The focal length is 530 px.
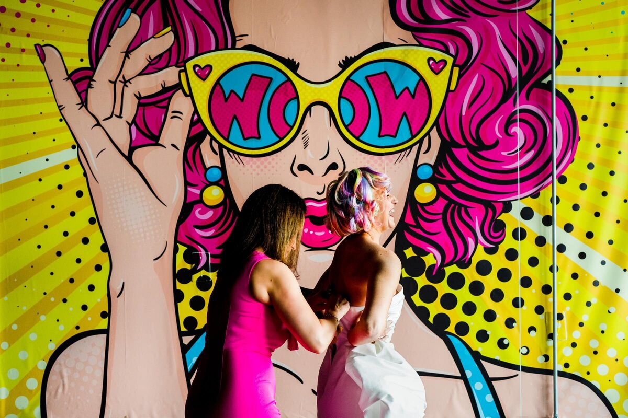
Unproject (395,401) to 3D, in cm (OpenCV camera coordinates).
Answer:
(32, 75, 205)

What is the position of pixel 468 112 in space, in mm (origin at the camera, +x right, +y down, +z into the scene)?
(1052, -659, 3596)

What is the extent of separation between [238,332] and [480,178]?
91.8 inches

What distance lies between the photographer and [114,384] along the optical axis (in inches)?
141

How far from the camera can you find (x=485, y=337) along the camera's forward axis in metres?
3.55

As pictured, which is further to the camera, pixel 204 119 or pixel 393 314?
pixel 204 119

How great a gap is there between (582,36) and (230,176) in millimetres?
2571

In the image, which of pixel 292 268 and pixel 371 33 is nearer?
pixel 292 268

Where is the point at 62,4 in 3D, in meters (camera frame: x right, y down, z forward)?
(-1.78, -1.45, 3.72)

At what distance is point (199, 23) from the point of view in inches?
144

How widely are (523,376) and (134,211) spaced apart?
2868 mm

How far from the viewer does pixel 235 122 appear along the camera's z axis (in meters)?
3.63

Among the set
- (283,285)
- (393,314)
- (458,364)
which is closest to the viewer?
(283,285)

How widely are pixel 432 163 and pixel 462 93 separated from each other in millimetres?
523

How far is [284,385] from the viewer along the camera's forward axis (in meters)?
3.57

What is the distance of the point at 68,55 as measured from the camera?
12.2ft

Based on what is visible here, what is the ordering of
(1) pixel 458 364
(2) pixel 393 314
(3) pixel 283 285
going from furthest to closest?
(1) pixel 458 364
(2) pixel 393 314
(3) pixel 283 285

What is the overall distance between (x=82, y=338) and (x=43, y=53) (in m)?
2.02

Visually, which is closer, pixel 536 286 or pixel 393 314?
pixel 393 314

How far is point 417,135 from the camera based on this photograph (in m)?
3.60

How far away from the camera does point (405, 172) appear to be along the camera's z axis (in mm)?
3613

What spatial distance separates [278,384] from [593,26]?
127 inches

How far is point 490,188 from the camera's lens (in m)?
3.59
